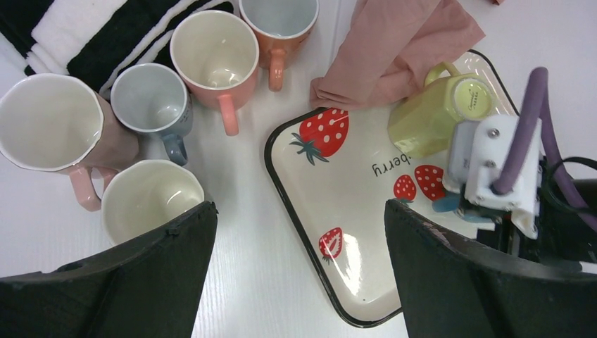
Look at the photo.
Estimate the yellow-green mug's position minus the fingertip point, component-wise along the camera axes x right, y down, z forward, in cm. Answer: (15.3, -8.9, 15.1)
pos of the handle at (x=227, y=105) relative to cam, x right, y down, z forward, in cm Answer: (-7.3, -6.2, 29.2)
